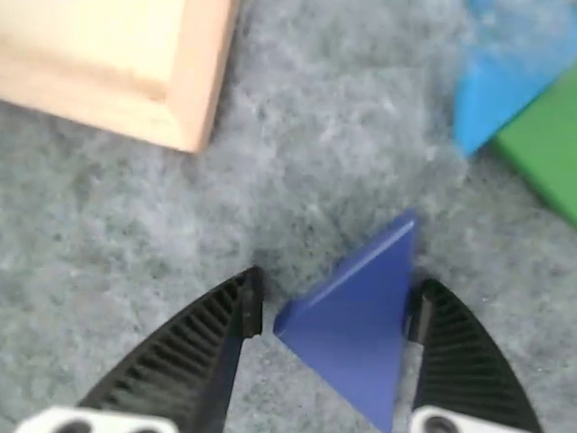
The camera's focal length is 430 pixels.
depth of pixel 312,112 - 10.1cm
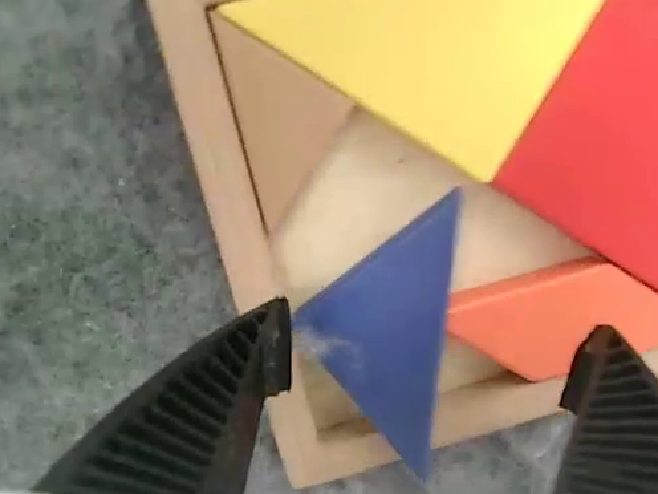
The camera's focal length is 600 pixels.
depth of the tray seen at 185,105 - 12.0cm
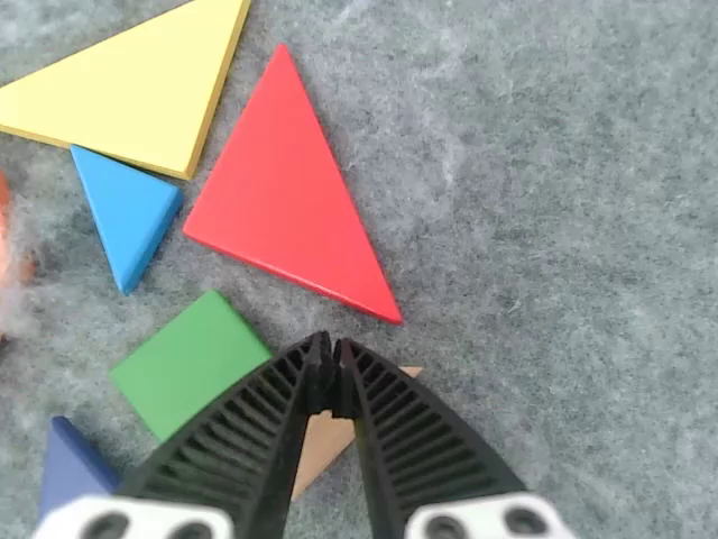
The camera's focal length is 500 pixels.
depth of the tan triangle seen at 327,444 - 13.4cm
